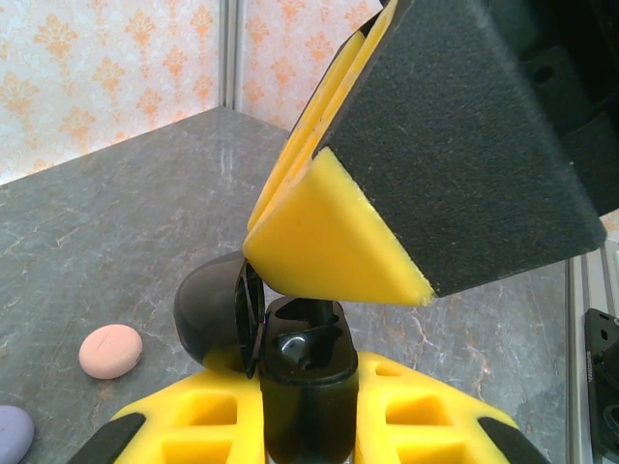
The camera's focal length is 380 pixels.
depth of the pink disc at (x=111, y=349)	32.3 centimeters
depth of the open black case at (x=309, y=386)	6.6 centimeters
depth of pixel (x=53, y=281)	39.2 centimeters
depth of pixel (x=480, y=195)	6.4 centimeters
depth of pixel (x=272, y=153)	68.6 centimeters
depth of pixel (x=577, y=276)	53.4 centimeters
